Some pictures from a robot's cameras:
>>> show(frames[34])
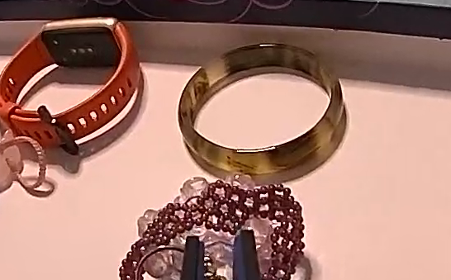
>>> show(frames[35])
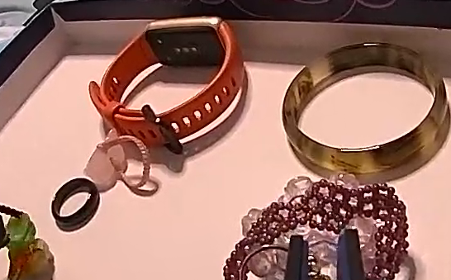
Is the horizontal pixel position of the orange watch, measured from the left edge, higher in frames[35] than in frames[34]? Yes.
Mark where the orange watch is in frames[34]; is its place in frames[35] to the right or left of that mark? Right.
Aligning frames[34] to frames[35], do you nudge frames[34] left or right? Right.
